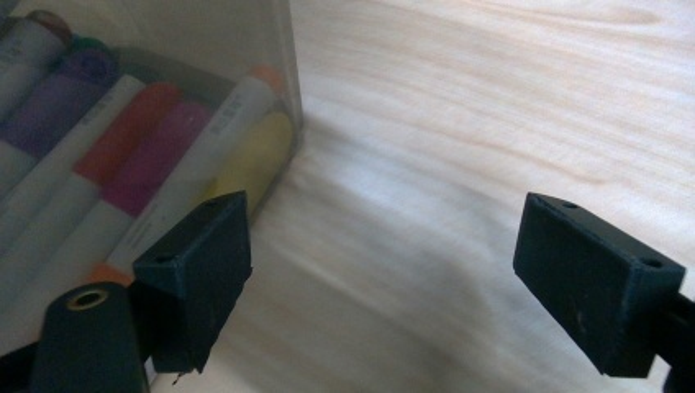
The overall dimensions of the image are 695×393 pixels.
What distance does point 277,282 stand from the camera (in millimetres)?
123

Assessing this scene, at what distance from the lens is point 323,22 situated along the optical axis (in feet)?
0.58

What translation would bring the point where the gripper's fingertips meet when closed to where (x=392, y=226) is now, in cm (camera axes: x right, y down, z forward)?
(0.8, 0.5, 1.6)

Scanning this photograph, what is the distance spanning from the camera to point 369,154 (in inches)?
5.57

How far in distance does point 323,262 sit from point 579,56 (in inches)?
5.60

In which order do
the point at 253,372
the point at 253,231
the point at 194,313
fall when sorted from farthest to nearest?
1. the point at 253,231
2. the point at 253,372
3. the point at 194,313

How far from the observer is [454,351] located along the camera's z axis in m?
0.11

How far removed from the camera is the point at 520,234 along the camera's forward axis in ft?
0.31

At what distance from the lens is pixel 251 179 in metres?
0.12

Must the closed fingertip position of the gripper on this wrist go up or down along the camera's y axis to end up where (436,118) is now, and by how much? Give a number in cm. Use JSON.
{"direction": "up", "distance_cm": 3.8}

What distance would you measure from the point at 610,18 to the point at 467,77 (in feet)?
0.25

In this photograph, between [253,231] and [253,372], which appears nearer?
[253,372]

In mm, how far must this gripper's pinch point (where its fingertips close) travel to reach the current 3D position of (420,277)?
27

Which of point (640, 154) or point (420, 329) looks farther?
point (640, 154)

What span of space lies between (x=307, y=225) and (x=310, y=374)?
4.9 centimetres

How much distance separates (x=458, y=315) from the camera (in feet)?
0.37

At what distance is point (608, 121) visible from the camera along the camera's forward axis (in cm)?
14.0

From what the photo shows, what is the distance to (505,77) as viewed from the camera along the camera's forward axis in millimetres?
153

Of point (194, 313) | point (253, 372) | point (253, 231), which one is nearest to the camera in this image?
point (194, 313)

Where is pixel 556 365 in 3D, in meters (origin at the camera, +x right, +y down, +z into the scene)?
(0.063, 0.051, 0.106)

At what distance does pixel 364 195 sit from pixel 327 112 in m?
0.04

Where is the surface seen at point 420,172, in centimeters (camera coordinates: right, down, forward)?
(2.8, -0.9, 13.7)

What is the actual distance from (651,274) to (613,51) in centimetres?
13.7

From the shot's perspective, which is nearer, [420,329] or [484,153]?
[420,329]

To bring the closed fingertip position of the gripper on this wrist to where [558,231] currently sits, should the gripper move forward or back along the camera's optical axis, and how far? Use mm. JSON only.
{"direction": "back", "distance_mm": 32}

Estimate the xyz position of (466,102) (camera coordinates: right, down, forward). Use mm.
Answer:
(50, -39, 149)
